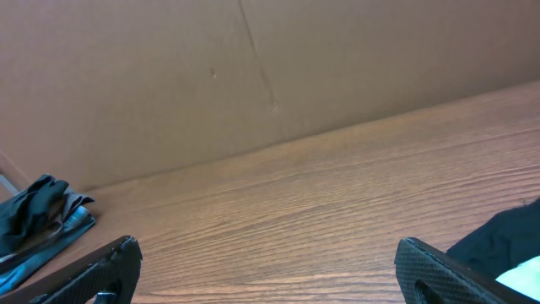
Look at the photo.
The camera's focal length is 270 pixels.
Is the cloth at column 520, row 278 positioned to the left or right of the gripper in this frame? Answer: Right.
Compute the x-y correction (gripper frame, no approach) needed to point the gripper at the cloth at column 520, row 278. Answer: Right by 20.2cm and down by 11.3cm.
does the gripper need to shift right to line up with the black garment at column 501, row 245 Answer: Yes.
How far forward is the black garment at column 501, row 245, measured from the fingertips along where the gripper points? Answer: 12.0cm.
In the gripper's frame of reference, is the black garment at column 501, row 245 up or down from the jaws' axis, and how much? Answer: Down by 11.1cm.
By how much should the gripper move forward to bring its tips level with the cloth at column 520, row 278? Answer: 8.6cm.
